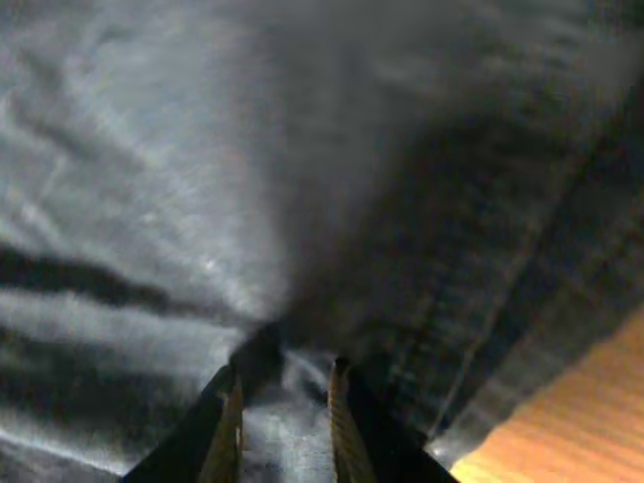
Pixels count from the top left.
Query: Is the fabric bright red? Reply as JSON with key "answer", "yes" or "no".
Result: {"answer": "no"}
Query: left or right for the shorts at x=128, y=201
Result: Left.
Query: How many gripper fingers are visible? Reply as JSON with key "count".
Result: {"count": 2}
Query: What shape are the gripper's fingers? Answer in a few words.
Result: Narrow, tapering upward
